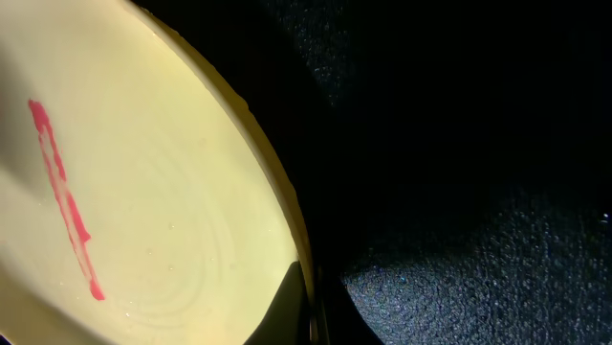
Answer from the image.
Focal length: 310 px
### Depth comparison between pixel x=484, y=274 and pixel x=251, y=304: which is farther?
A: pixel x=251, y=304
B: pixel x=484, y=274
A: pixel x=251, y=304

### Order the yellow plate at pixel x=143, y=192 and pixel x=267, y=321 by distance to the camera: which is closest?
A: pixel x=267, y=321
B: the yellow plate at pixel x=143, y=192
A: pixel x=267, y=321

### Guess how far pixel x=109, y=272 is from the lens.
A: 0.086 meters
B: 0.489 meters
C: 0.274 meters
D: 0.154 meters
D: 0.154 meters

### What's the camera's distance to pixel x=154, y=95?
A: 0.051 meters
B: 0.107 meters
B: 0.107 meters

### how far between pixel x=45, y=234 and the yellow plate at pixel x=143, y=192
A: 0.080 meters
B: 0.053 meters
A: 0.080 meters

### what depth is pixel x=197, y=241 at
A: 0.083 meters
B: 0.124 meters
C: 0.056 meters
B: 0.124 meters

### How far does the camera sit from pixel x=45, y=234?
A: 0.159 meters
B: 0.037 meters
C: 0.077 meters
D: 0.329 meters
A: 0.159 meters

